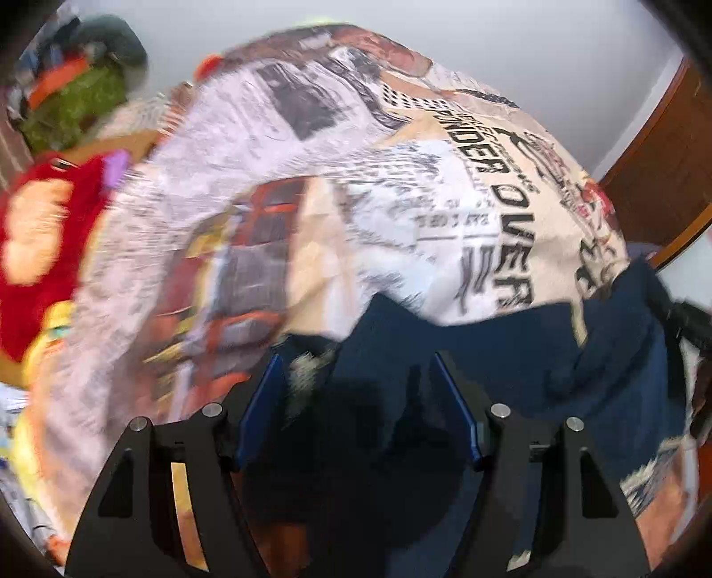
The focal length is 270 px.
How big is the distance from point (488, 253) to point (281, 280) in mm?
163

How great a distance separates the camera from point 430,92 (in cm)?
36.6

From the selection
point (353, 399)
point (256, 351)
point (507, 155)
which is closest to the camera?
point (353, 399)

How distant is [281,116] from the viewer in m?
0.28

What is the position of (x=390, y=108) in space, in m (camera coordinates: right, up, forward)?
(0.049, 0.254, 0.329)

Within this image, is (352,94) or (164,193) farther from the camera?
(352,94)

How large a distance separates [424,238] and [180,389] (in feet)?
0.67

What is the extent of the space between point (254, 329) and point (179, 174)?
7.02 inches

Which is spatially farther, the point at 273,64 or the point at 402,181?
the point at 273,64

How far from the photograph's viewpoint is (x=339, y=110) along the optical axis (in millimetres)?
296

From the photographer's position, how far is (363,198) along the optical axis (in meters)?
0.20

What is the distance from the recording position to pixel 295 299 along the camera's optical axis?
19.5 centimetres

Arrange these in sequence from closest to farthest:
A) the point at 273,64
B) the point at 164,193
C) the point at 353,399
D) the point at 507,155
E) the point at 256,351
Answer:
the point at 353,399
the point at 256,351
the point at 164,193
the point at 507,155
the point at 273,64

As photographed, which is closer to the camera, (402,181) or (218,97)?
(402,181)

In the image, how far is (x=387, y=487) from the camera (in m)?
0.12

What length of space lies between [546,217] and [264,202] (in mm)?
257

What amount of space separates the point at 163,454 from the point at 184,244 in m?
0.17

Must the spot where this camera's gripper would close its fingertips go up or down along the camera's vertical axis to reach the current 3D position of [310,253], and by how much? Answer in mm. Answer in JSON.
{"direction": "up", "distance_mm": 60}

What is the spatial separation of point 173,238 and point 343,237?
0.460 ft

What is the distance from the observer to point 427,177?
0.22 m

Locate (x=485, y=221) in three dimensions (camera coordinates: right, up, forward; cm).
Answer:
(10.5, 5.3, 20.1)

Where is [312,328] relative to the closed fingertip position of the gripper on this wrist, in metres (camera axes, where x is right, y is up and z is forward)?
(-0.032, 0.004, 0.065)

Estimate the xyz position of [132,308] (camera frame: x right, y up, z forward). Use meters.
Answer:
(-0.159, -0.016, 0.145)

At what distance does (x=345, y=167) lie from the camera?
0.23 m

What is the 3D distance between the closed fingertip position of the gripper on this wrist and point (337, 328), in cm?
7.3

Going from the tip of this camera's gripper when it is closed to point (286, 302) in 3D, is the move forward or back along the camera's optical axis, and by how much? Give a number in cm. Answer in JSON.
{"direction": "forward", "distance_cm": 6.1}

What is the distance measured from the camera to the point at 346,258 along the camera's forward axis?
21.1cm
